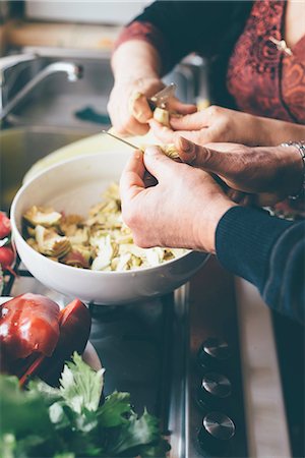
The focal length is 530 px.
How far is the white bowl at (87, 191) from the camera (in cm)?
77.7
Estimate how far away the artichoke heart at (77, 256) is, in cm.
84.9
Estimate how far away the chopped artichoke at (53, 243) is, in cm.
84.5
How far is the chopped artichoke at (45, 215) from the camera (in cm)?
91.2
